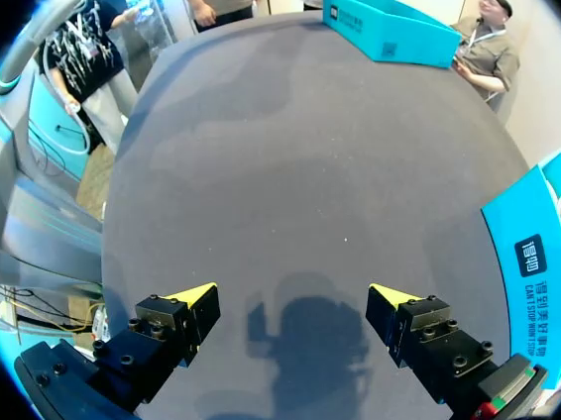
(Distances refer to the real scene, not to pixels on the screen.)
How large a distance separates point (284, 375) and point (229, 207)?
0.223 m

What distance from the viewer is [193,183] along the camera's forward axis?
0.293 m

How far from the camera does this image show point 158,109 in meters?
0.393

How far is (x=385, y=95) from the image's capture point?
1.064 feet

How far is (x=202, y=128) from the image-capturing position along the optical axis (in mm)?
337

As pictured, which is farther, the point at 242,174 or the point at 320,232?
the point at 242,174

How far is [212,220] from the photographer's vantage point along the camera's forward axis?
0.873 ft

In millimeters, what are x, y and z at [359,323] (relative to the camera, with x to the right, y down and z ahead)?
(87, 128, 197)

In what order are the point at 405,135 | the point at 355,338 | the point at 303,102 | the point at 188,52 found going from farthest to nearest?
1. the point at 188,52
2. the point at 303,102
3. the point at 405,135
4. the point at 355,338

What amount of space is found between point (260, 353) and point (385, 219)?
0.728 ft

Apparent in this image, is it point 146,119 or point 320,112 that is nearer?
point 320,112

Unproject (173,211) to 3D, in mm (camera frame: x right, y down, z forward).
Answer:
(-157, 2, 280)

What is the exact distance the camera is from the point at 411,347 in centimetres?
5.8

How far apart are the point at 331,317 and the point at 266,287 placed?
0.268 feet

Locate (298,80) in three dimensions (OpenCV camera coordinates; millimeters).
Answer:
(33, -260, 360)

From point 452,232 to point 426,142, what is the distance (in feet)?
0.519

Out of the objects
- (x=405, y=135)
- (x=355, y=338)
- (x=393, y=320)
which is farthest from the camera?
(x=405, y=135)

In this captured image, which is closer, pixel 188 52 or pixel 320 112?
pixel 320 112

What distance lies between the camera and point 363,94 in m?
0.329

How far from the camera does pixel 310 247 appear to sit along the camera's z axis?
9.37 inches

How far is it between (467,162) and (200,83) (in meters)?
0.585

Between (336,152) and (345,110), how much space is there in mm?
97

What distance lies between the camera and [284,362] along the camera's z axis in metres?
0.190
